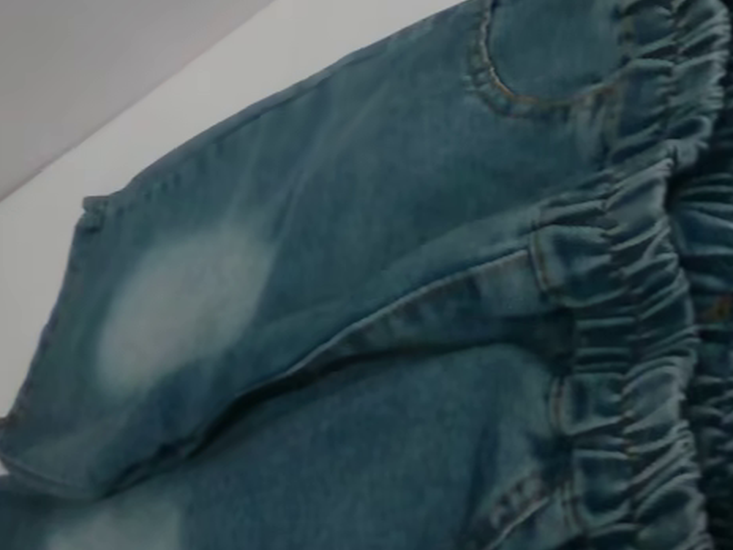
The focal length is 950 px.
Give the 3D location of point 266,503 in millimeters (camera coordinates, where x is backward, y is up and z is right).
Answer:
(-371, -87, -38)

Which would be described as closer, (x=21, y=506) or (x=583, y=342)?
(x=583, y=342)

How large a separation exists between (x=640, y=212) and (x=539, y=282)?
3.8 centimetres

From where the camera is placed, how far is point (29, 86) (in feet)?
2.297

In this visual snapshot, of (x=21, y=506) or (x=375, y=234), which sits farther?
(x=21, y=506)

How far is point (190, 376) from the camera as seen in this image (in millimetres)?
408

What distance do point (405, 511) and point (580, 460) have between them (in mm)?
71

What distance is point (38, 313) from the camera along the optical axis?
2.201 feet

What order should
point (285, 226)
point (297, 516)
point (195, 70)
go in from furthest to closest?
point (195, 70)
point (285, 226)
point (297, 516)

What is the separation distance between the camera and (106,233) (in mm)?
614

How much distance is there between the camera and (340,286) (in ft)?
1.270

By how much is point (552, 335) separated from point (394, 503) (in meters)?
0.078

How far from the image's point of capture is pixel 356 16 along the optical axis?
1.651 feet

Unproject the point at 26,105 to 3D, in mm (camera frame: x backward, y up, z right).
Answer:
(-721, 127, -254)

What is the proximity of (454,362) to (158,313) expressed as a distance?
9.57 inches

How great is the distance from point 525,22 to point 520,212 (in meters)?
0.100

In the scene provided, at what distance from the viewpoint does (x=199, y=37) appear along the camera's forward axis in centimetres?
63.3

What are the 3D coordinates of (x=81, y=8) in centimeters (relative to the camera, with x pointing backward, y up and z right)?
(-62.1, 17.2, -18.4)

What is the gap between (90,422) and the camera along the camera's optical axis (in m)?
0.510

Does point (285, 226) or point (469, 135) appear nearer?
point (469, 135)

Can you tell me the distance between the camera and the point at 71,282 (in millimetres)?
625

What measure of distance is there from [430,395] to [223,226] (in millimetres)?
213

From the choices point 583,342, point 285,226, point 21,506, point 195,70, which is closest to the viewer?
point 583,342
